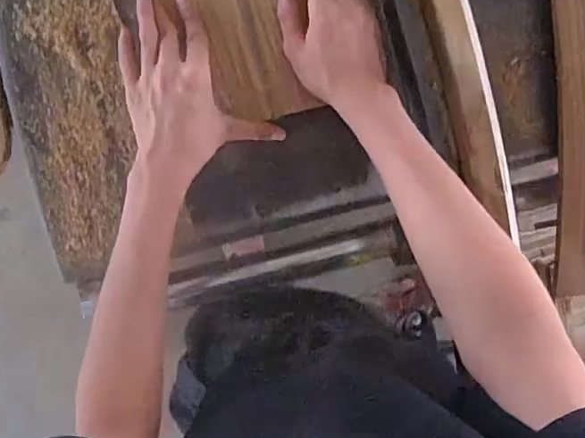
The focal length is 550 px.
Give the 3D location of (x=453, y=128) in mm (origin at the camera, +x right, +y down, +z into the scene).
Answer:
(161, -90, 524)

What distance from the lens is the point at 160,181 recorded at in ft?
1.498

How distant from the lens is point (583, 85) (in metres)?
0.532

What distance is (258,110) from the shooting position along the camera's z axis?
0.521 m

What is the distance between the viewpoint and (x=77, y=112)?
52.2cm

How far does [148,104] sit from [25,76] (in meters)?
0.168

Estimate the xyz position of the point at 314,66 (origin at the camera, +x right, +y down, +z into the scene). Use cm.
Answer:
(2.1, -14.0, 48.9)

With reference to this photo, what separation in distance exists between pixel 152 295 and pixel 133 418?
0.105 metres

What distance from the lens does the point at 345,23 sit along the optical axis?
0.475m

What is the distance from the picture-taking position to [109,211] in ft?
1.794

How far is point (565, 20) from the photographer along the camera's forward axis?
1.701 feet

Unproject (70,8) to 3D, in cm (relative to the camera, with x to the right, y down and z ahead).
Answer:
(-22.8, -21.8, 50.2)

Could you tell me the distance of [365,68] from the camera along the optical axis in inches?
18.70

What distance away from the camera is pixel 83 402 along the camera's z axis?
1.347 feet
